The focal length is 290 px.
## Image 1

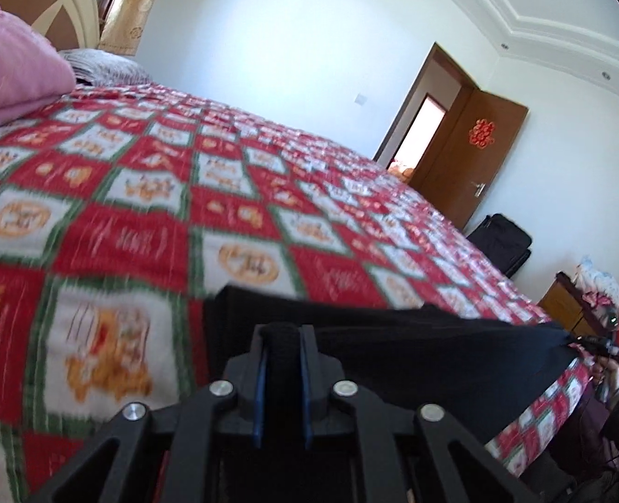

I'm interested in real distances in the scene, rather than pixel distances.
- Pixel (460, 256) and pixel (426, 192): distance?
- Around 2.580 m.
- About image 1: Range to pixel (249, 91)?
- Around 2.013 m.
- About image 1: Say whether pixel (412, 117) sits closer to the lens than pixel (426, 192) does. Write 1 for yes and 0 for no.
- 0
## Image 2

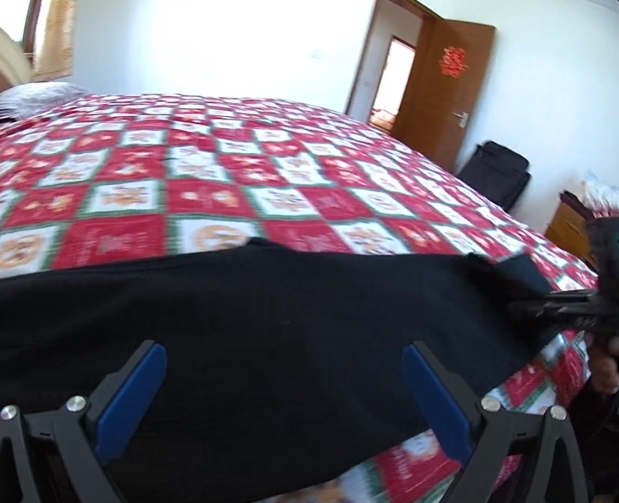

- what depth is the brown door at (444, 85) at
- Around 2.251 m.
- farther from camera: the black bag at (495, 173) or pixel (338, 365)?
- The black bag at (495, 173).
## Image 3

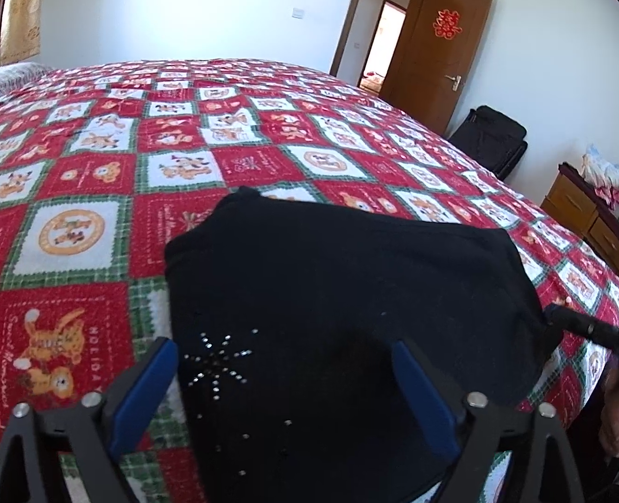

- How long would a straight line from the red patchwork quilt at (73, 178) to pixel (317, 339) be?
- Around 0.252 m.
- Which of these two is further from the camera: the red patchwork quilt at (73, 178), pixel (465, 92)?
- Pixel (465, 92).
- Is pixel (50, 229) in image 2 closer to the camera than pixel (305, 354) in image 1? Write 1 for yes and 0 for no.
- 0
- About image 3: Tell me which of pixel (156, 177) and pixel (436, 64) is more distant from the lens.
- Pixel (436, 64).
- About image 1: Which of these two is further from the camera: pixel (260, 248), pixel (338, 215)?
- Pixel (338, 215).
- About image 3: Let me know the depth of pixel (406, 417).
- Around 0.104 m.
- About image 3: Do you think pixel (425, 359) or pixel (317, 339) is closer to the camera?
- Pixel (425, 359).
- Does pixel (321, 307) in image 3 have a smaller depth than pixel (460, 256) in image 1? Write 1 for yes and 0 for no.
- 1
